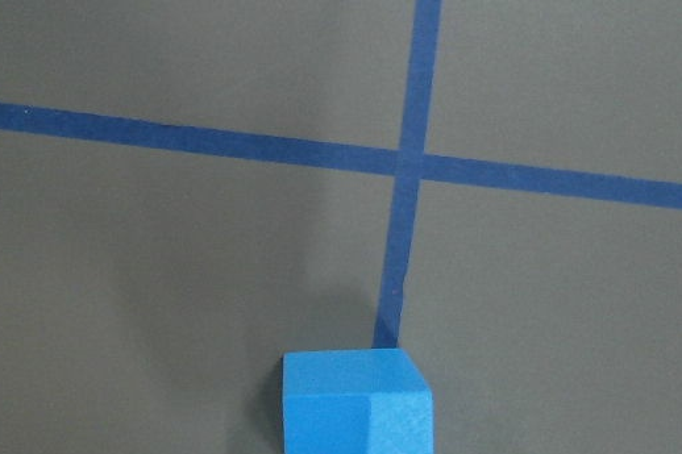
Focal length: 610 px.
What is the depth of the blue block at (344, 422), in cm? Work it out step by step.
True size ≈ 4.6 cm
Endpoints: (285, 422), (432, 422)
Apparent size = 432 − 285 = 147 px
Distance = focal length × true size ÷ apparent size = 610 × 4.6 ÷ 147 = 19.1 cm
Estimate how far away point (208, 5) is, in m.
0.228
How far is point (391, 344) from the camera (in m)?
0.244
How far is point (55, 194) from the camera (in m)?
0.234
